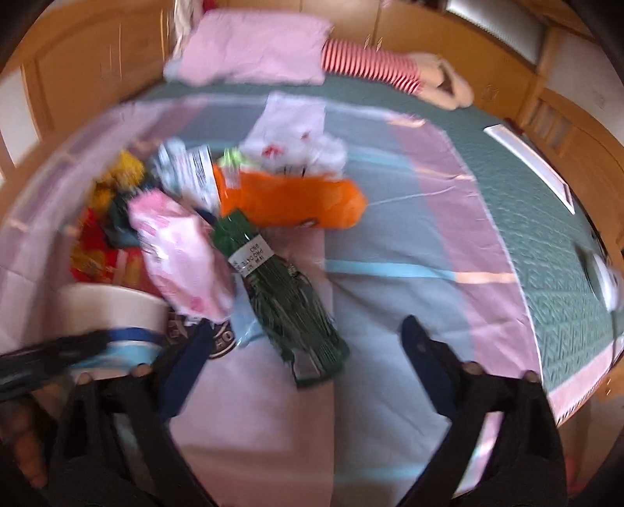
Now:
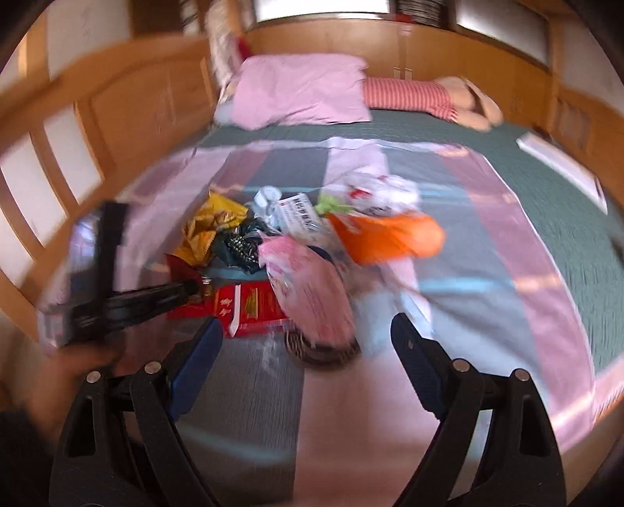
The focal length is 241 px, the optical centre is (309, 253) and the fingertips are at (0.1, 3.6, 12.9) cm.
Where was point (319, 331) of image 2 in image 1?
[188, 305]
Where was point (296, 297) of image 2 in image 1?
[162, 262]
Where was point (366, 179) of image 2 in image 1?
[286, 135]
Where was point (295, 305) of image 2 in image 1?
[163, 272]
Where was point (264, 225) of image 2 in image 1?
[159, 183]
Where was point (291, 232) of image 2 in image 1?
[182, 192]
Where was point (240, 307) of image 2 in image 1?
[124, 275]
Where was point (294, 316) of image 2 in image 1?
[164, 286]
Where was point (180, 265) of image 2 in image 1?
[85, 229]
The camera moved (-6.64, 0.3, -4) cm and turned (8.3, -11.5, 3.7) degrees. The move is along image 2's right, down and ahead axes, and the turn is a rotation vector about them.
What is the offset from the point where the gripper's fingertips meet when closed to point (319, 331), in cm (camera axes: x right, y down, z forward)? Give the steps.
In image 1: (188, 305)
Lens distortion: too large to triangulate
Depth by eye: about 21.5 cm
Right of the camera: about 0.9 cm
Down from the camera: about 7.3 cm
Offset = (right, down, depth) - fingertips = (0.9, 7.3, 21.5) - (0.1, 3.6, 12.9) = (0.8, 3.7, 8.6) cm
Between the fingers? no
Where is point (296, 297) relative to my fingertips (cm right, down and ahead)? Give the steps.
In image 1: (162, 262)
Lens distortion: too large to triangulate
Depth by eye: about 21.8 cm
Right of the camera = (x - centre x) * depth / focal length = (296 - 309) * 21.8 / 241 = -1.2 cm
Down from the camera = (y - centre y) * depth / focal length = (297 - 253) * 21.8 / 241 = 4.0 cm
Offset = (right, down, depth) - fingertips = (-1.2, 4.0, 21.8) - (0.1, 3.6, 12.9) = (-1.3, 0.4, 8.9) cm
Between the fingers? no
